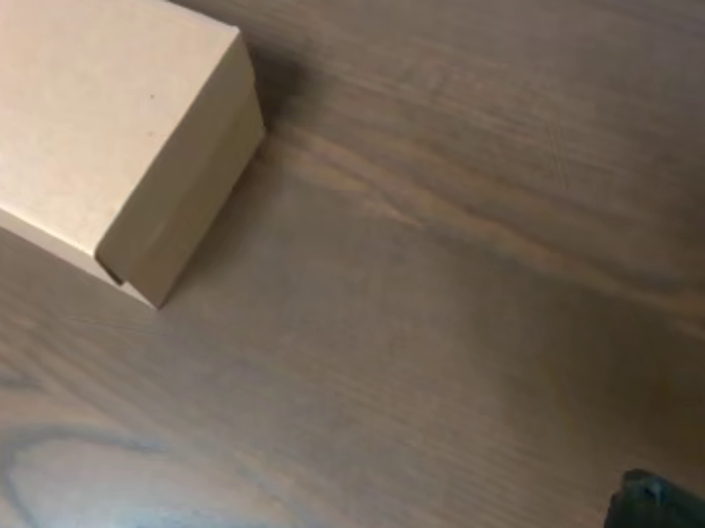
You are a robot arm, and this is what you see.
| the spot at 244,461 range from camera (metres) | 0.342 |
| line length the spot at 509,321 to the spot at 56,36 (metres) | 0.283 |
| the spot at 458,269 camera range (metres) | 0.377 |
